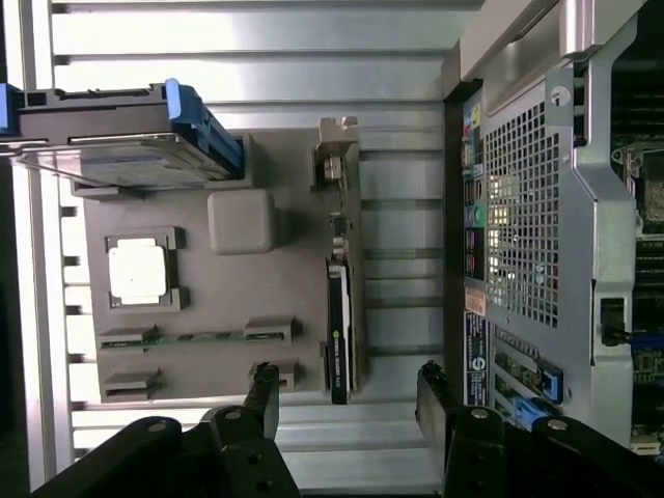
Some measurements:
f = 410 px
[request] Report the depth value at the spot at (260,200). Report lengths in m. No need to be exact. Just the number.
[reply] 0.18
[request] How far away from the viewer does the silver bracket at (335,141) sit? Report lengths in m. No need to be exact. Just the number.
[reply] 0.20
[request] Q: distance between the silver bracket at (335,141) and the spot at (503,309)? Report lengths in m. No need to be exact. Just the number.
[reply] 0.14
